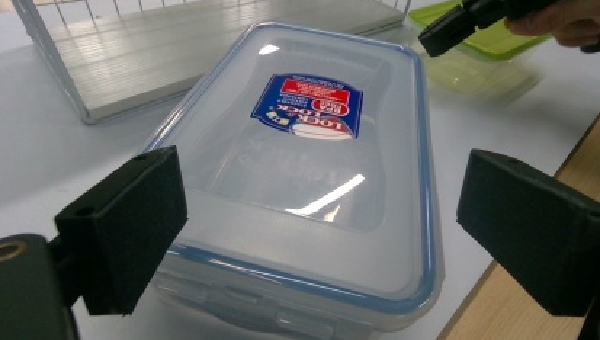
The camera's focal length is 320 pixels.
the box at pixel (305, 176) distance from lens: 13.7 centimeters
the surface at (160, 170) distance from lens: 8.1 centimeters
camera depth of the surface at (318, 205): 12.8 centimeters
depth reading for the surface at (71, 164): 20.8 centimeters
the surface at (436, 50)-the surface at (424, 164) closer to camera: The surface at (424, 164)
depth to the surface at (451, 234): 20.1 centimeters
depth reading for the surface at (337, 183): 13.6 centimeters
